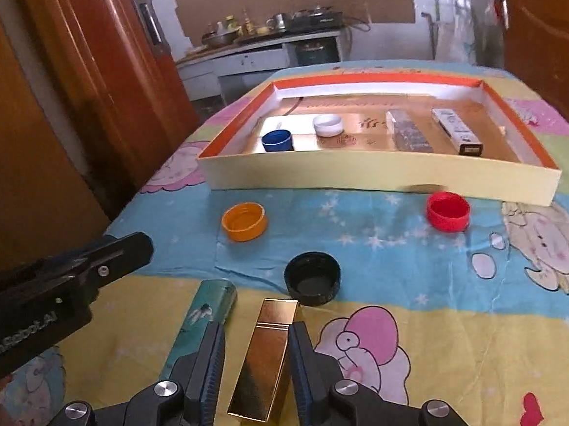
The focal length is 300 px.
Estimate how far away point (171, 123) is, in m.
0.36
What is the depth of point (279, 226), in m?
0.21
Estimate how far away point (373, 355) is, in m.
0.13
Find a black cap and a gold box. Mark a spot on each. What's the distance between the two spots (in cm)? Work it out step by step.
Black cap: at (312, 274), depth ~ 16.1 cm
Gold box: at (263, 379), depth ~ 11.7 cm
Difference across the image ~ 4.9 cm
Depth difference = 16.1 - 11.7 = 4.4 cm
Total distance = sqrt(difference across the image**2 + depth difference**2) = sqrt(4.9**2 + 4.4**2) = 6.6 cm
